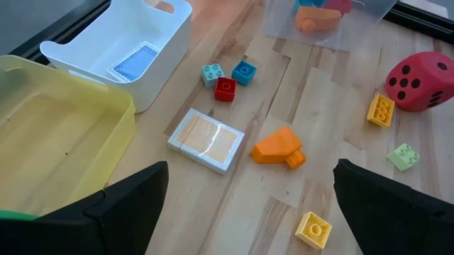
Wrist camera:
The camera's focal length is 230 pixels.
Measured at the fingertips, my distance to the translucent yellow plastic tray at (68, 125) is 32.2cm.
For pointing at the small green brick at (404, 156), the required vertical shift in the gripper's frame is down.
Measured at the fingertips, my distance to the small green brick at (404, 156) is 36.7cm.
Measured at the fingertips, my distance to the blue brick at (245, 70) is 31.9cm.
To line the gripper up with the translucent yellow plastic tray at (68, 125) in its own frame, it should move 24.0cm to the left and 4.9cm down.
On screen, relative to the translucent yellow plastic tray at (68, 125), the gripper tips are lower.
